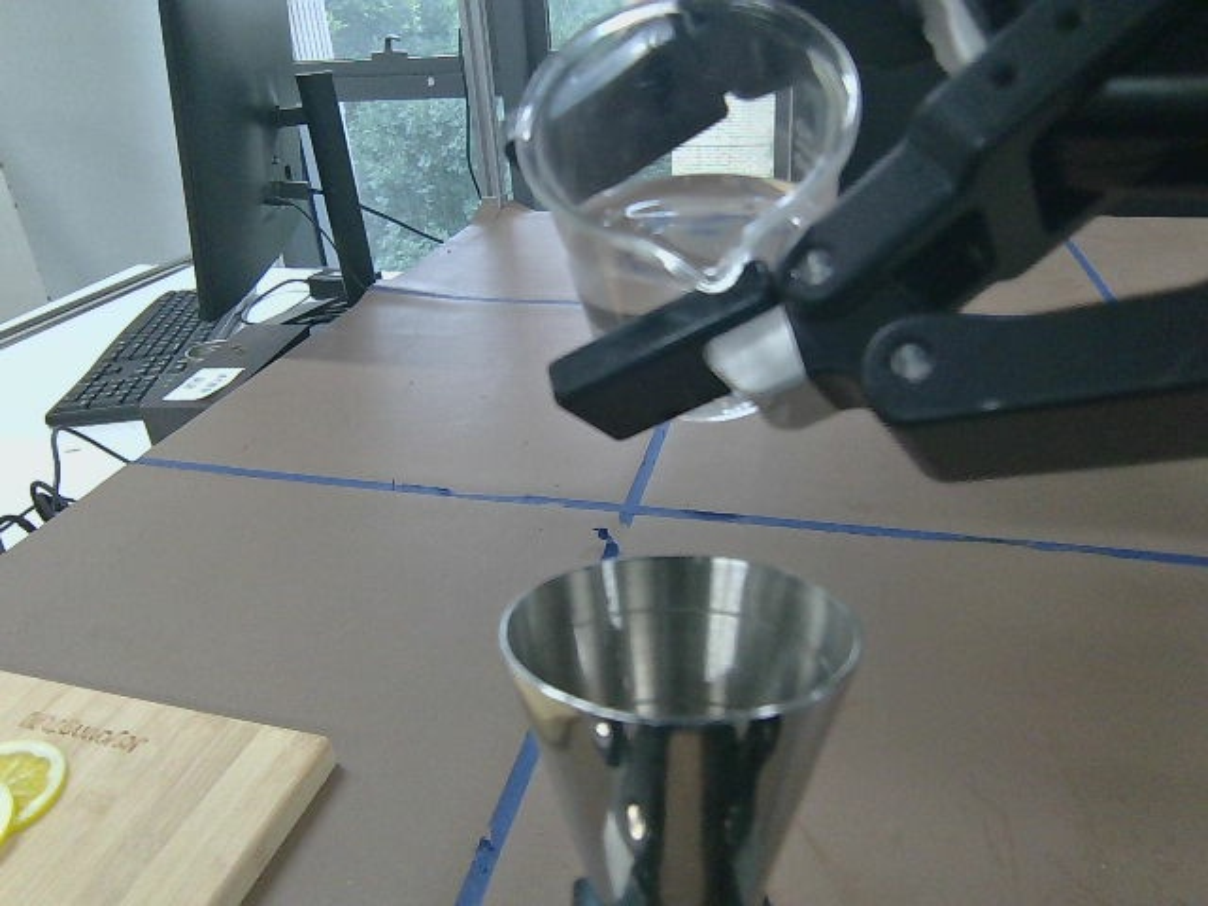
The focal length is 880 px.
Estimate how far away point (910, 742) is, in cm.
40.5
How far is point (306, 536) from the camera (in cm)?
58.2
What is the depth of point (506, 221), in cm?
129.1
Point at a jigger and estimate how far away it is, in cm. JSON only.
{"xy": [682, 652], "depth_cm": 22.9}
